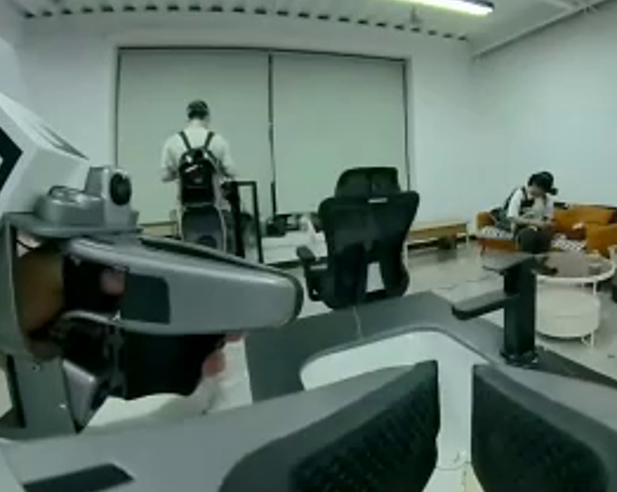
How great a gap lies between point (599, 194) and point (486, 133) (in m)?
2.190

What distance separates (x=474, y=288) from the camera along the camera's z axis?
11.068ft

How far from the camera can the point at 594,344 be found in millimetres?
1766

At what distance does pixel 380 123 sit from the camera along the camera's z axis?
4.742 meters

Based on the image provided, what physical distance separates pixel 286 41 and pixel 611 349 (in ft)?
15.601

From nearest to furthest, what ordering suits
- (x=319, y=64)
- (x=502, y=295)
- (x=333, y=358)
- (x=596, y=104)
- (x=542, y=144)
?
(x=502, y=295) → (x=333, y=358) → (x=596, y=104) → (x=542, y=144) → (x=319, y=64)

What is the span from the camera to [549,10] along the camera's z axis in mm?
2838

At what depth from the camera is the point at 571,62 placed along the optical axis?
2.891m

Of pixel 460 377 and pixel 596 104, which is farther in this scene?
pixel 596 104

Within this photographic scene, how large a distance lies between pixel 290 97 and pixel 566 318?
4125mm

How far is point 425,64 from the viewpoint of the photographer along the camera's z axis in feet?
14.759

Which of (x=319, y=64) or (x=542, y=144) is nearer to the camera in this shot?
(x=542, y=144)

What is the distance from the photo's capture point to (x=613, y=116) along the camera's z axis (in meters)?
2.498

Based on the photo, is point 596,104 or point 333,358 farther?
point 596,104

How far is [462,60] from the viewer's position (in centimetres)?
452.0

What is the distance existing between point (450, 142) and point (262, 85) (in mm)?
2740

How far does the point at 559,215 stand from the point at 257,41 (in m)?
4.220

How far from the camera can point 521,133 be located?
12.735ft

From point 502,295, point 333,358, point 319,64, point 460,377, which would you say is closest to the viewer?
point 502,295

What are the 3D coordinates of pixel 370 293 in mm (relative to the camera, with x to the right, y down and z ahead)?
(362, 288, 2159)

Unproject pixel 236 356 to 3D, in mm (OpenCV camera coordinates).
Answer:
(-490, 725, 2493)

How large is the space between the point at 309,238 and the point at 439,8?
10.930 feet

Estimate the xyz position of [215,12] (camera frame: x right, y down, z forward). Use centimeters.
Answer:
(-135.6, -280.8, 413.8)
